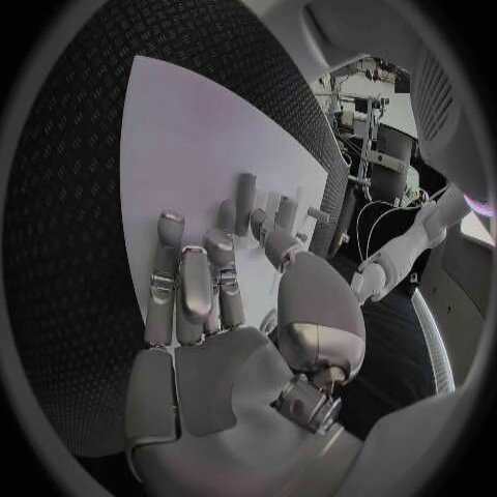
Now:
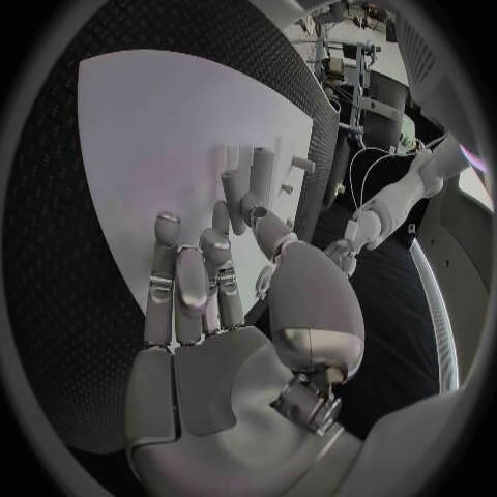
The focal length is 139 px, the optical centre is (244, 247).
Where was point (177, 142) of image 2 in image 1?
[214, 175]
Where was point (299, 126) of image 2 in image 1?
[316, 178]
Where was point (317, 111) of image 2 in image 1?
[331, 163]
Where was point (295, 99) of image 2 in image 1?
[315, 152]
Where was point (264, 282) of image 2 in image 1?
[270, 323]
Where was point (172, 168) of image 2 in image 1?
[205, 199]
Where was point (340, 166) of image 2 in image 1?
[345, 216]
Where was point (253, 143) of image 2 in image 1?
[279, 191]
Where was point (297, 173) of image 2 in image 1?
[310, 222]
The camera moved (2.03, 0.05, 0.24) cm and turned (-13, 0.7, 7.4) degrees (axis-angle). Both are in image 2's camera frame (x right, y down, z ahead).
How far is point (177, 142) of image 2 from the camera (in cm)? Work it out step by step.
Same point in image 1: (214, 175)
Lens distortion: too large to triangulate
Depth by eye ~ 9.4 cm
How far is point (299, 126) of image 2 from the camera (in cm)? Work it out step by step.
Same point in image 1: (316, 178)
Lens distortion: too large to triangulate
Depth by eye ~ 22.2 cm
